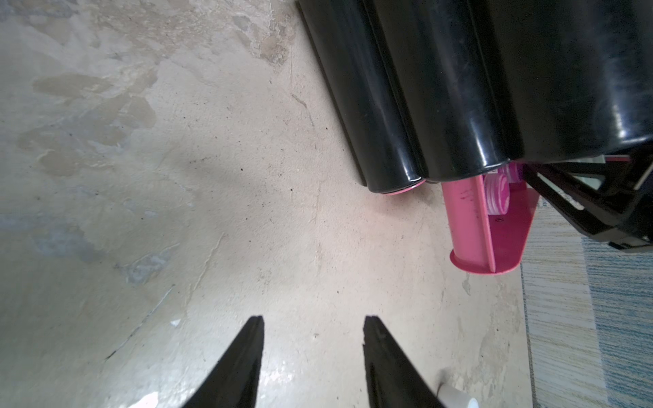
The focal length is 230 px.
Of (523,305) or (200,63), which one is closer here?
(200,63)

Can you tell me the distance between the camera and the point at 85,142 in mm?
117

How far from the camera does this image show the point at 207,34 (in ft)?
0.53

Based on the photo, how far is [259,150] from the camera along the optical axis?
0.18 meters

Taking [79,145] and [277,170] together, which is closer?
[79,145]

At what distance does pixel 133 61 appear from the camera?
0.441ft

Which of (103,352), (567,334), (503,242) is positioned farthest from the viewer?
(567,334)

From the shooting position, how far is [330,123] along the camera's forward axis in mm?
224

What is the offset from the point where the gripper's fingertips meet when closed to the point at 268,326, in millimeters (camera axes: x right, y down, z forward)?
(-34, 34, 66)

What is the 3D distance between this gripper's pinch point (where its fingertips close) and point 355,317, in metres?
0.13

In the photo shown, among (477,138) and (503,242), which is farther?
(503,242)

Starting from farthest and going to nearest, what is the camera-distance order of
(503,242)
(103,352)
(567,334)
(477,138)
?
(567,334)
(503,242)
(477,138)
(103,352)

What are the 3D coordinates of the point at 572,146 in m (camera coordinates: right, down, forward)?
(0.136, -0.026, 0.121)

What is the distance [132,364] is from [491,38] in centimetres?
25.9

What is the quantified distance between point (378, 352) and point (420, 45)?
171mm

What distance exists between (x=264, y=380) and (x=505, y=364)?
1.625 ft

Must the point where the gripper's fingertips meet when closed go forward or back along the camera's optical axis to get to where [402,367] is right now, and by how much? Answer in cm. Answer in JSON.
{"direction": "back", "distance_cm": 2.9}

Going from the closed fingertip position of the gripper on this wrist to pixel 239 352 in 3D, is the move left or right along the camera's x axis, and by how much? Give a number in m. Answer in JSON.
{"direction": "left", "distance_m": 0.025}

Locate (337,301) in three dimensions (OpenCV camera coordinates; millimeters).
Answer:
(19, 85, 201)

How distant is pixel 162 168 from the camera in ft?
0.45

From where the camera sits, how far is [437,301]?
0.989 feet

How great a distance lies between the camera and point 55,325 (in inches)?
4.07

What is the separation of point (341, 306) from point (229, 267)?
10.7 centimetres

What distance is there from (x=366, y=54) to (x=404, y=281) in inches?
8.76

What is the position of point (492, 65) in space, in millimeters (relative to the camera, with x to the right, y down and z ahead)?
(107, -75, 138)

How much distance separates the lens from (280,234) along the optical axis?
177 mm

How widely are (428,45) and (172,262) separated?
0.20 metres
